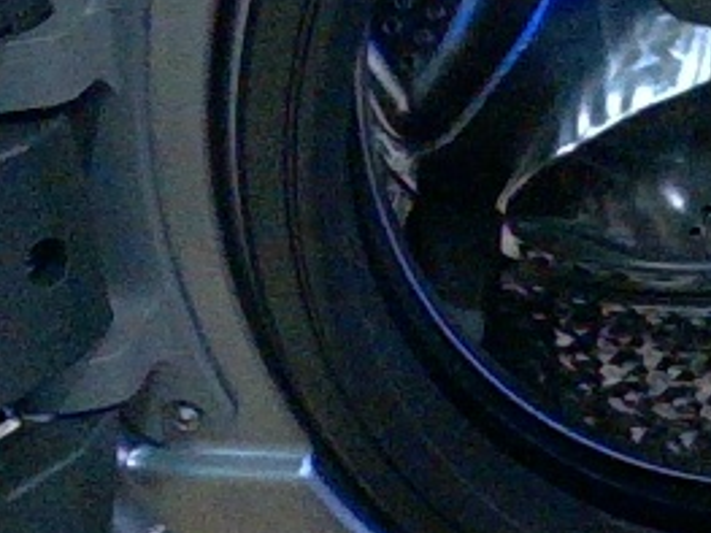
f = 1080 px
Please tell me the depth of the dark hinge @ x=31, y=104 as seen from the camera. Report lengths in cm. 26.5 cm
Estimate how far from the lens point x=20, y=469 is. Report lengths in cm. 28.5 cm
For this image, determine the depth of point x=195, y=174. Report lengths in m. 0.305 m
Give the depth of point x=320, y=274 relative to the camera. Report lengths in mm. 319 mm
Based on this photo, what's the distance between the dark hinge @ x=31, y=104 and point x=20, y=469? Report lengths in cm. 9.2 cm
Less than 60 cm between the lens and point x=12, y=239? Yes
